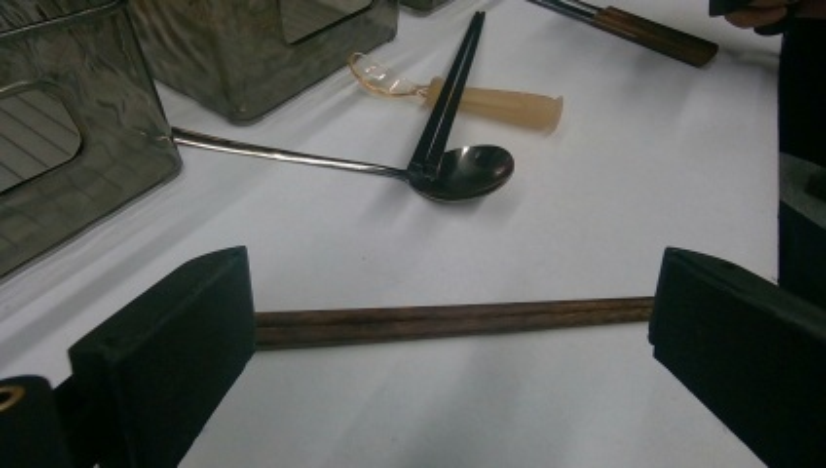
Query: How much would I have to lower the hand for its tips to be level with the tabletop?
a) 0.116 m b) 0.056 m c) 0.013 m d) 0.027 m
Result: b
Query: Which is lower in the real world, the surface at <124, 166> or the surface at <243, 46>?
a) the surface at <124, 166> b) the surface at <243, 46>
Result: a
